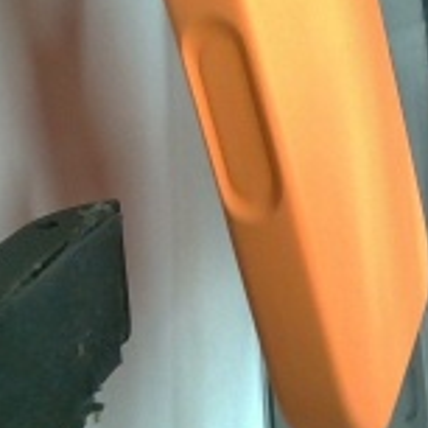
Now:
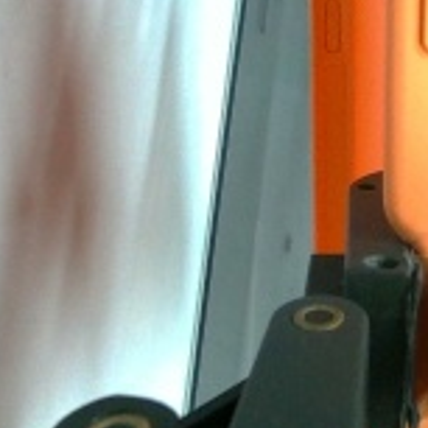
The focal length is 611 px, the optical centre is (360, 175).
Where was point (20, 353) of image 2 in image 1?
hidden
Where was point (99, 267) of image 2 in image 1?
[129, 231]
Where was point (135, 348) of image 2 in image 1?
[189, 312]
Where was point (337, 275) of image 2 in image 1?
on the gripper
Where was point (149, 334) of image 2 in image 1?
[202, 299]
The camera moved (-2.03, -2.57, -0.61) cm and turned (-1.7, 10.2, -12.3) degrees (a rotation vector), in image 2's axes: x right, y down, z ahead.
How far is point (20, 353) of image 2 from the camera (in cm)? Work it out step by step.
In image 1: hidden, so can't triangulate
Estimated depth ≈ 11.2 cm
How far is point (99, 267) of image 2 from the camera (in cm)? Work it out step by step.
In image 1: (129, 231)
Lens distortion: small
Without the rotation = (129, 231) rotated by (1.7, -10.2, 12.3) degrees = (-10, 150)
Shift in y = 150 - 267 = -117 px
Pixels from centre = 150 - 175 = -25 px
Depth = (focal length · move down - pixels from centre · move ahead) / shift = (611 · (-2.57) - (-25) · (-0.61)) / (-117) = (-1570.27 - 15.25) / (-117) = -1585.52 / (-117) = 13.6 cm
